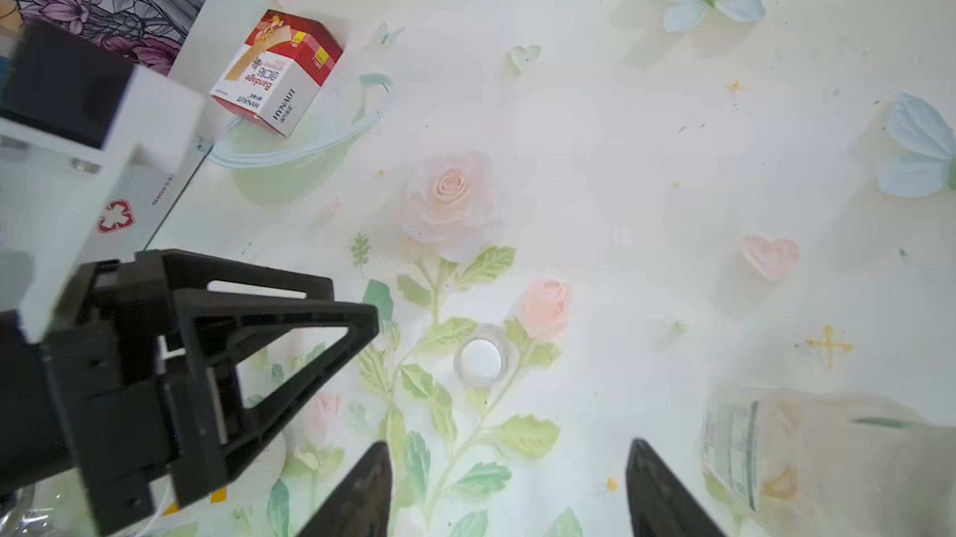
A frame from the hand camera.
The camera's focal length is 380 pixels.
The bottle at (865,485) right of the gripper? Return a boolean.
True
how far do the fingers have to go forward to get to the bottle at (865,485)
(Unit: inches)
0.2
